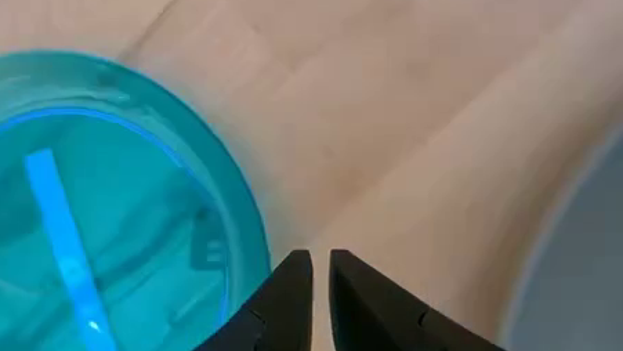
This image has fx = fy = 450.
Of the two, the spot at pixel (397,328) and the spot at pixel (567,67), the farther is the spot at pixel (567,67).
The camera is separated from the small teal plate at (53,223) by 160 millimeters.
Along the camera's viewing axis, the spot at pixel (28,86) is 157 millimeters out.
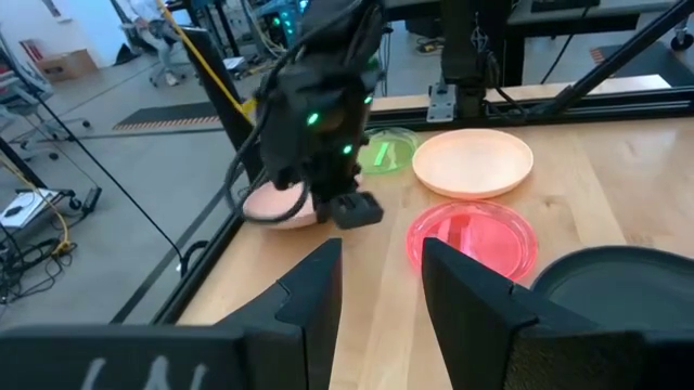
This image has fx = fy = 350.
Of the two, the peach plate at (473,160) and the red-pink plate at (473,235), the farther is the peach plate.
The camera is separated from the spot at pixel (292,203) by 592 millimeters.
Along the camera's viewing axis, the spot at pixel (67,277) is 1916 millimeters out.
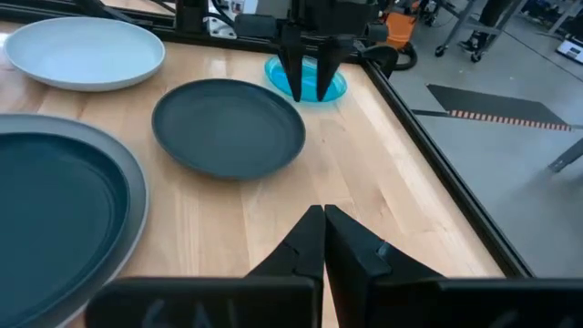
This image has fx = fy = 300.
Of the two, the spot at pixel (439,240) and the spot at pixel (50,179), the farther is the spot at pixel (439,240).
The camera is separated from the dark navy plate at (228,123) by 407 millimeters.
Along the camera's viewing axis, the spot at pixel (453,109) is 2558 millimeters out.
